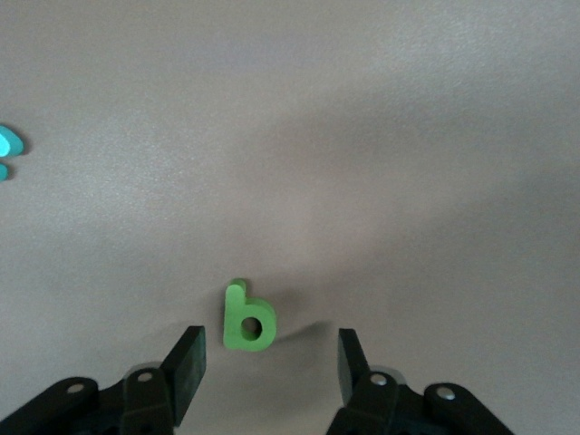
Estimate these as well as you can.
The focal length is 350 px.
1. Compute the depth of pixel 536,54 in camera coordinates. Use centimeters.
14.7cm
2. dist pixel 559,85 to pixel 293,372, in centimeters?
17.7cm
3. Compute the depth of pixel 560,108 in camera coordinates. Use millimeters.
151mm
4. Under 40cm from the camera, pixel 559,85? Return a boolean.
true
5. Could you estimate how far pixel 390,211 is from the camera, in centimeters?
16.0cm
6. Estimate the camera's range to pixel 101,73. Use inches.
5.9in
